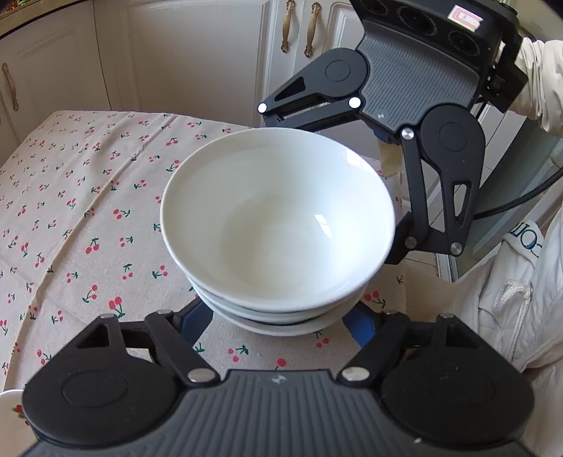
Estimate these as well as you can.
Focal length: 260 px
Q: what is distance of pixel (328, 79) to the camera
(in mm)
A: 151mm
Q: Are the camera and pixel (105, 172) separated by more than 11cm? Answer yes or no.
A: yes
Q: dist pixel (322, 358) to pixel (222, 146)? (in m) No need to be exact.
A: 0.15m
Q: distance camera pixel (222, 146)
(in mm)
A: 138mm
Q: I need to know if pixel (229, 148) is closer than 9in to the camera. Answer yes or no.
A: yes
